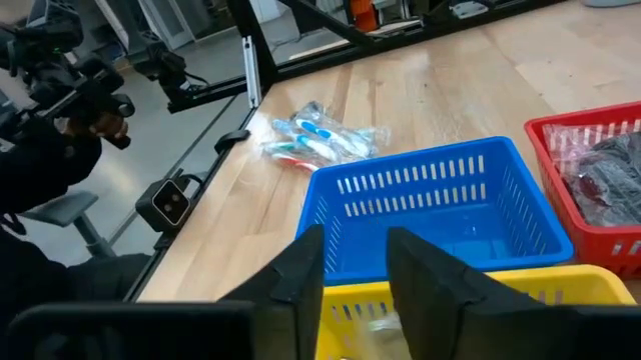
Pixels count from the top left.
three-part end effector move to the yellow tray located at (577, 284) ... 0.11 m right; 0.04 m down; 0.02 m forward.
